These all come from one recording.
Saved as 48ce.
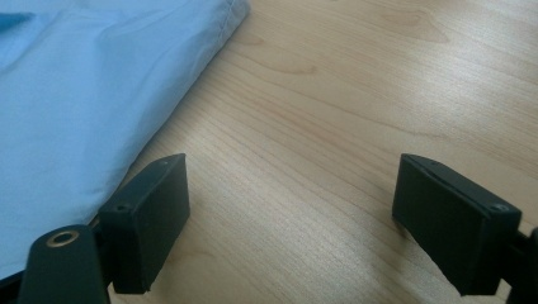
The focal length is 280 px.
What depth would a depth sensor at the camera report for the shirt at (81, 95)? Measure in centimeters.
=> 11.0
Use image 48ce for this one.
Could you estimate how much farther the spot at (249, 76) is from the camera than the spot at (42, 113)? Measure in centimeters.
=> 3.2
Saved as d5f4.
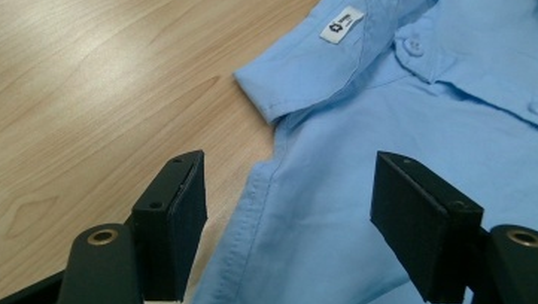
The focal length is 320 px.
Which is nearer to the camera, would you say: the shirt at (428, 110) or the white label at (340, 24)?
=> shirt
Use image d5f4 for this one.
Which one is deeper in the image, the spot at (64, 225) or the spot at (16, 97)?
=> spot at (16, 97)
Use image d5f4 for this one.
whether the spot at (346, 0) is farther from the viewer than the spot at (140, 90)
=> Yes.
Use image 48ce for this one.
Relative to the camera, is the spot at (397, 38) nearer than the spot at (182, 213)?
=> No.
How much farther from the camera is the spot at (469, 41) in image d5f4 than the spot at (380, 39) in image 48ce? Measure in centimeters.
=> 3.1
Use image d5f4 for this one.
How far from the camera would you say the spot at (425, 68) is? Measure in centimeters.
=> 16.5
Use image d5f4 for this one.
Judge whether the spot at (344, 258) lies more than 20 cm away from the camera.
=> No.
